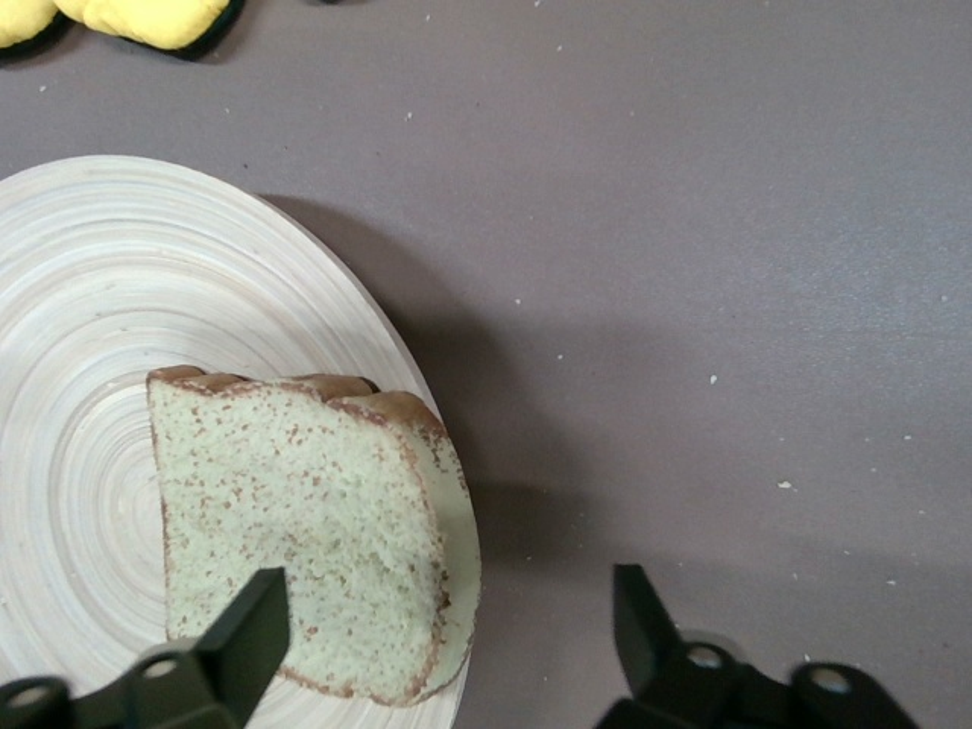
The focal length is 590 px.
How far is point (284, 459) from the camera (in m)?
0.189
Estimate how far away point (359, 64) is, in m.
0.233
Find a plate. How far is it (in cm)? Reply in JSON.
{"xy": [91, 336], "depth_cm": 24.9}
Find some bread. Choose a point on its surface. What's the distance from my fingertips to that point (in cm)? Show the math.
Where the fingertips would meet: pixel (451, 581), depth ~ 16.4 cm
Bread: pixel (289, 518), depth ~ 19.2 cm
Ahead = object depth - fingertip depth = 19.2 - 16.4 = 2.8 cm
Right of the fingertips ~ -5.5 cm
Down from the fingertips ~ -1.0 cm
Distance = sqrt(ahead**2 + right**2 + down**2) = sqrt(2.8**2 + (-5.5)**2 + (-1.0)**2) = 6.3 cm
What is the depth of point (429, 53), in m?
0.225
